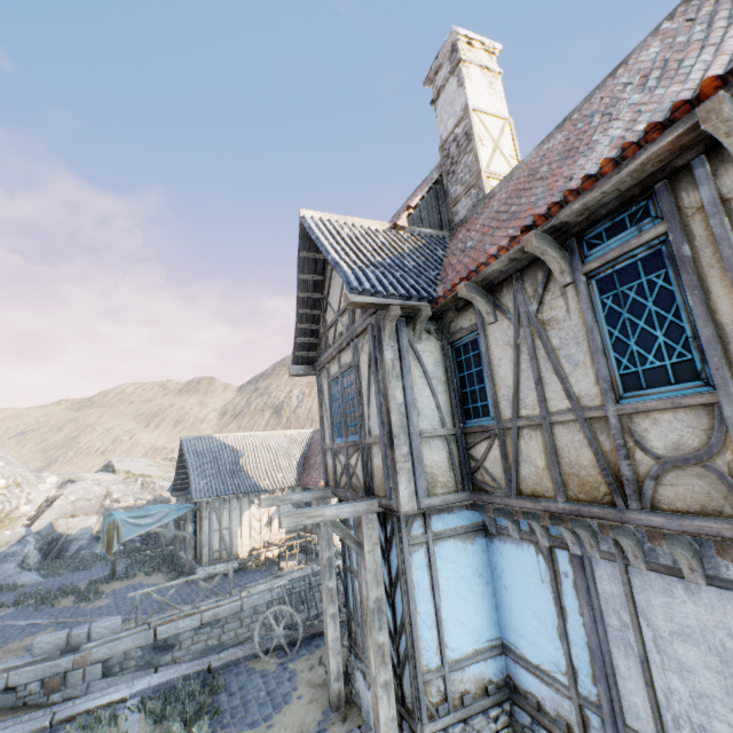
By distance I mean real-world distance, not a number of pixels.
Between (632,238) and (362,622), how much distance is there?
24.5ft

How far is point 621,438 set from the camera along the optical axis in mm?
3422

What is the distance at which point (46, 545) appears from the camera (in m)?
23.2

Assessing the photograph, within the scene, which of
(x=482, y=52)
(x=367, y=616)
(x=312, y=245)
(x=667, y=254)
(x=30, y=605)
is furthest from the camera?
(x=30, y=605)

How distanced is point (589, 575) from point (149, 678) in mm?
10310

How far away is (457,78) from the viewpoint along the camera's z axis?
902 centimetres

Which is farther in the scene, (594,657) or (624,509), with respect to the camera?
(594,657)

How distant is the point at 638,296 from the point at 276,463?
19619 millimetres

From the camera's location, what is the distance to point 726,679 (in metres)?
3.22

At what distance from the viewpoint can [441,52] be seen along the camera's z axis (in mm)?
9391

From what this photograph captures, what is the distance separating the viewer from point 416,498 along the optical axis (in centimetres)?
521

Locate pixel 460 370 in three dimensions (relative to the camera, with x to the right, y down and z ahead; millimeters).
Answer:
(1474, 63, 5719)

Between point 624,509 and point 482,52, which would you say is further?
point 482,52

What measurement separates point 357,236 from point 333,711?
9.37 metres

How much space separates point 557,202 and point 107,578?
22.6 metres

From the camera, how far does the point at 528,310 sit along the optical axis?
4438 mm

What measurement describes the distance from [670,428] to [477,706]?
200 inches

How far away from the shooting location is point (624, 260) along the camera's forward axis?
342 cm

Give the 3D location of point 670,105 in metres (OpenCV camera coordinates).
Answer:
(2.39, -2.05, 2.88)

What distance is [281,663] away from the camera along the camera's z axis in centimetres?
896

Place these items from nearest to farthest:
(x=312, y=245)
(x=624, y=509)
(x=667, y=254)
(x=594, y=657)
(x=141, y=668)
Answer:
(x=667, y=254)
(x=624, y=509)
(x=594, y=657)
(x=312, y=245)
(x=141, y=668)

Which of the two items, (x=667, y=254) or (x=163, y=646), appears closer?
(x=667, y=254)

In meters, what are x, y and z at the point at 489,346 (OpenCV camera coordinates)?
(1.72, -0.28, 5.12)
